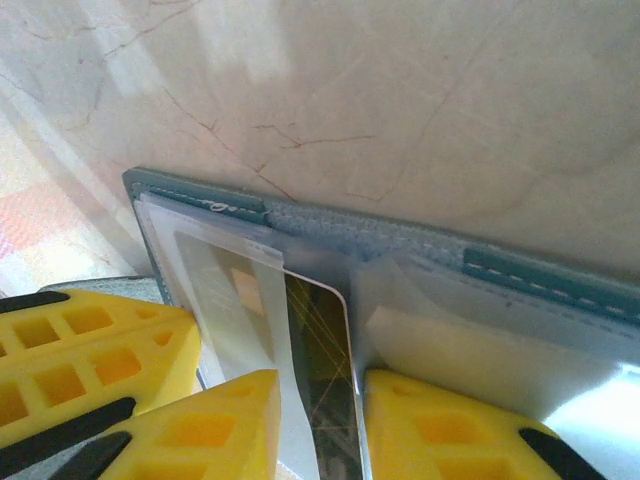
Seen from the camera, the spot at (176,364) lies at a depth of 10.4 cm.
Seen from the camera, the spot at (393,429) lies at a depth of 6.4 cm.
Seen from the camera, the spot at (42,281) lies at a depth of 25.5 cm.
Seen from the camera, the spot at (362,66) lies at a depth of 6.0 cm.
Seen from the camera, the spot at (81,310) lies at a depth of 10.8 cm.
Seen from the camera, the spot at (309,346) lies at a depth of 8.5 cm.
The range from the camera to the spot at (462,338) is 6.7 cm.
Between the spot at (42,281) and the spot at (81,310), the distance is 18.6 cm.
